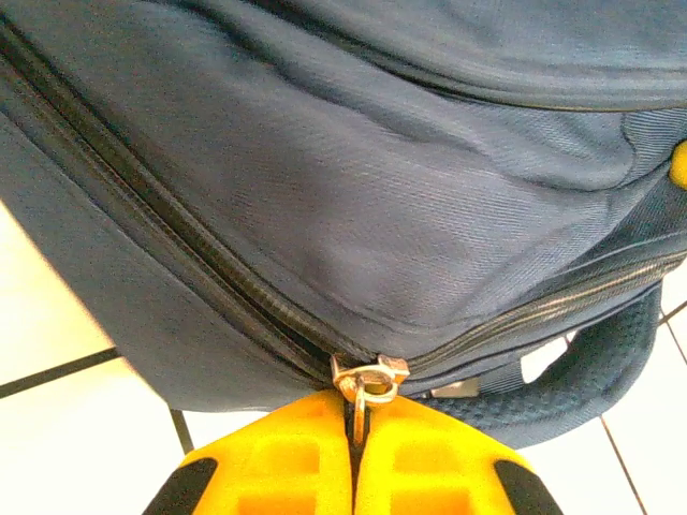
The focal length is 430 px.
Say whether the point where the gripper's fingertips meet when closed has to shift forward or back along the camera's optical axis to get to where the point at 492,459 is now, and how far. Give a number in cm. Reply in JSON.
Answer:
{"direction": "back", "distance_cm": 3.0}

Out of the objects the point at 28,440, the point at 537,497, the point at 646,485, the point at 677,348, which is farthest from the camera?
the point at 677,348

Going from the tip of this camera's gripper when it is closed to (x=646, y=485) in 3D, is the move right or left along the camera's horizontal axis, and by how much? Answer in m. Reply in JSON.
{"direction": "right", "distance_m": 0.168}

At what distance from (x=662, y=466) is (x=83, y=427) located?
29.7cm

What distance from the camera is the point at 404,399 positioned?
85 mm

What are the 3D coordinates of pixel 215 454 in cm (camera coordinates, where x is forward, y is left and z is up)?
(6.5, 2.0, -3.0)

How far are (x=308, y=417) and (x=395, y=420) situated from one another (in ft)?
0.05

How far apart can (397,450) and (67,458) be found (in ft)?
0.38

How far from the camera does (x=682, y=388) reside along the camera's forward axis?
0.27 meters

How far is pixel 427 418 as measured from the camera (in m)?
0.08

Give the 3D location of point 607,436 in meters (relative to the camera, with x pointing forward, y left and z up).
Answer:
(0.232, -0.147, -0.097)

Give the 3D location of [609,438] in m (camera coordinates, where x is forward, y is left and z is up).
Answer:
(0.233, -0.149, -0.099)

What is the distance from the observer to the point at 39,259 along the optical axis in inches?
5.57

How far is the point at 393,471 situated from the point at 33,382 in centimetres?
12.6

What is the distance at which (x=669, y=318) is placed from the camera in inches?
11.26

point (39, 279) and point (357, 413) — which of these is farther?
point (39, 279)

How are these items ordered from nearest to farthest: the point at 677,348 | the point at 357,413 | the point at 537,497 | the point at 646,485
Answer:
the point at 537,497, the point at 357,413, the point at 646,485, the point at 677,348

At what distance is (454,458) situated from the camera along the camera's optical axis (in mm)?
65

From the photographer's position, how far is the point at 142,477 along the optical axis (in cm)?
13.8

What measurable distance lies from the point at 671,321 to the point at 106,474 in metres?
0.34

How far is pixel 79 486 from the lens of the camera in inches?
5.13

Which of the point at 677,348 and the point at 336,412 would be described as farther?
the point at 677,348

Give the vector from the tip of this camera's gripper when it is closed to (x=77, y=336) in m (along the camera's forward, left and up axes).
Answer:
(0.046, 0.089, 0.009)

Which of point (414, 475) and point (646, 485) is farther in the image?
point (646, 485)

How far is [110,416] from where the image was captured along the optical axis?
0.14m

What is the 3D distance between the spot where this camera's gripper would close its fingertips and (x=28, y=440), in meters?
0.10
